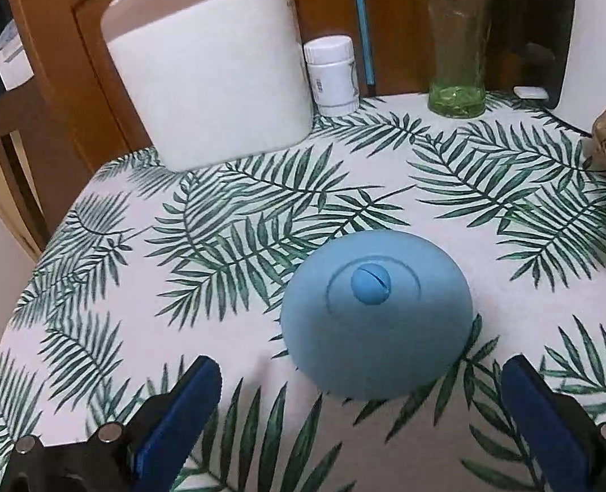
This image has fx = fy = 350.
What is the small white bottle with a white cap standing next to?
The small white bottle is next to a large white container.

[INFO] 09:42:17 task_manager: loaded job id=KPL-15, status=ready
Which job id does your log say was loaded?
The log says that job KPL-15 was loaded.

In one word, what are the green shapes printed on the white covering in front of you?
Leaves

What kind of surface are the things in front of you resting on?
A table with a printed cloth

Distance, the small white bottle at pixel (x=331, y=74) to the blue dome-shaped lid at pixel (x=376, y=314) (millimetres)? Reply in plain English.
Looks like 226 millimeters.

